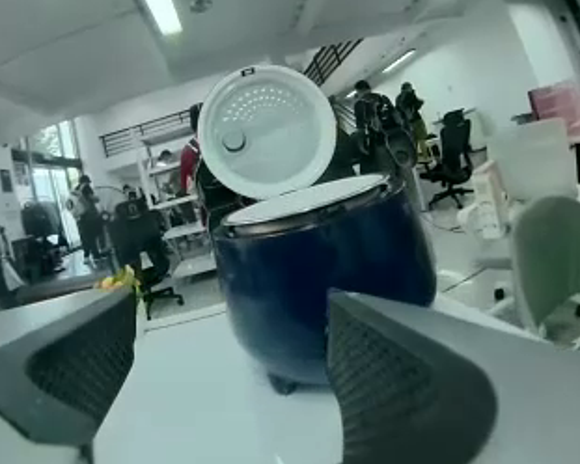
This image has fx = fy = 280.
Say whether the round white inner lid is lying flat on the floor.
No, it isn't.
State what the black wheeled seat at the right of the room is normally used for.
Sitting on
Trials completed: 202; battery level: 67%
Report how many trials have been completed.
202 trials
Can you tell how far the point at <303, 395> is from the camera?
Approximately 35.5cm.
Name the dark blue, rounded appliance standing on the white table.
A rice cooker
